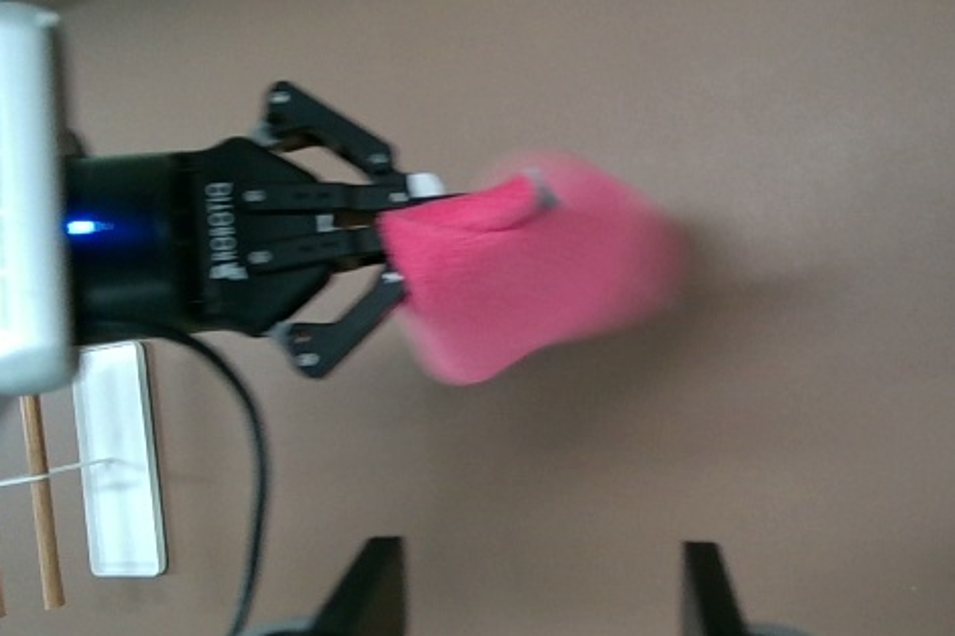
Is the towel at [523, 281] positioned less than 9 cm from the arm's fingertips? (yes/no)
no
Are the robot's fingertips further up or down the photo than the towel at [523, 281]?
down
